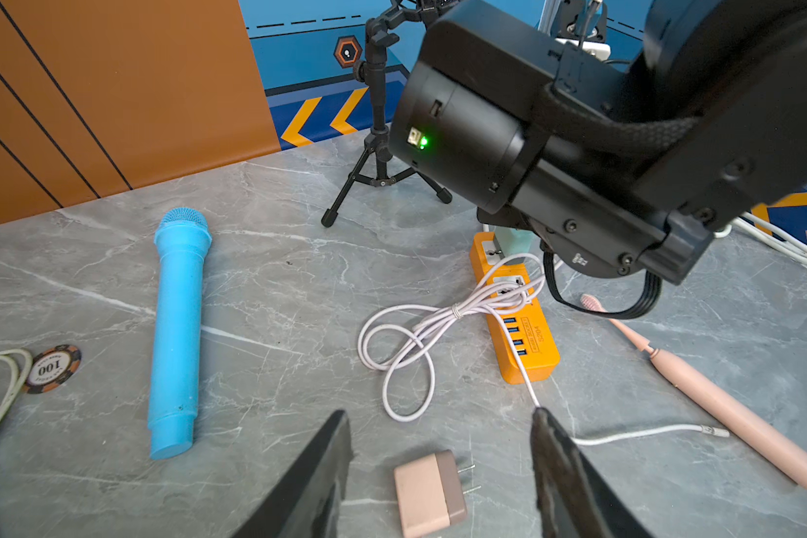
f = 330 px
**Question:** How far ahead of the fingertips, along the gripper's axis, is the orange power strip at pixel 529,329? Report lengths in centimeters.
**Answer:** Around 18.5 centimeters.

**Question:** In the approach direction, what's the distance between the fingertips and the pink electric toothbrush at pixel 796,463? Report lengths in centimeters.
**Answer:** Around 10.2 centimeters.

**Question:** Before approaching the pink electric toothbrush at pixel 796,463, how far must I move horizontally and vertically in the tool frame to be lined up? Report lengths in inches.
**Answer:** 11.5 inches right, then 7.5 inches down.

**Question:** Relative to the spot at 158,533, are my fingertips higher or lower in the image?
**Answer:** Higher.

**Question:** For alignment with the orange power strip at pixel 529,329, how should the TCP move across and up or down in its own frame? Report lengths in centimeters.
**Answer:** 8.4 centimeters right, then 12.9 centimeters down.

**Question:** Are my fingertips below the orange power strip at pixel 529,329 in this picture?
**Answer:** Yes.

